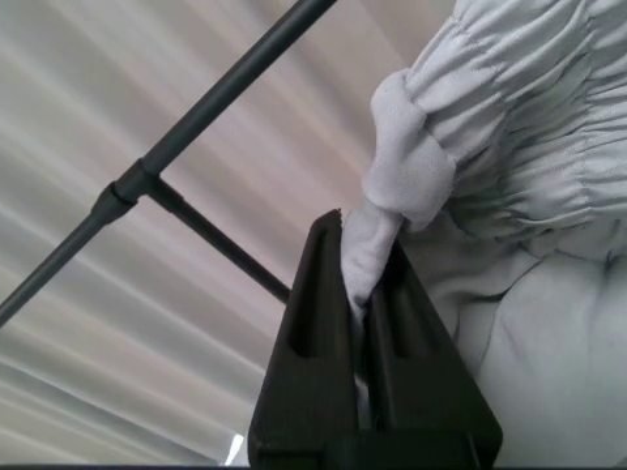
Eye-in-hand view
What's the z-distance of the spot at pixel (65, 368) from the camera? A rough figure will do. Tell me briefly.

The distance from the camera to the spot at pixel (65, 368) is 46 in.

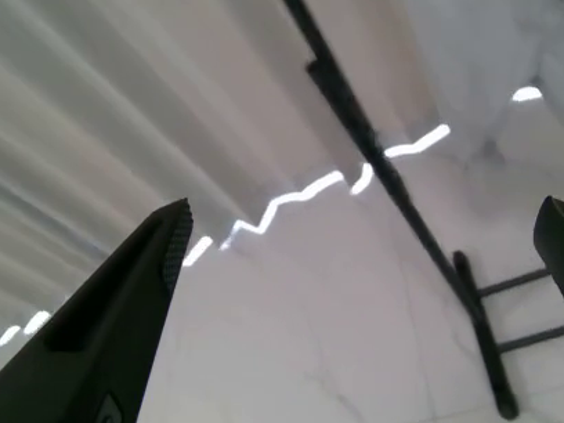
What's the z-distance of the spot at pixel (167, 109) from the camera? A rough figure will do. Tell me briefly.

The distance from the camera to the spot at pixel (167, 109) is 51 in.

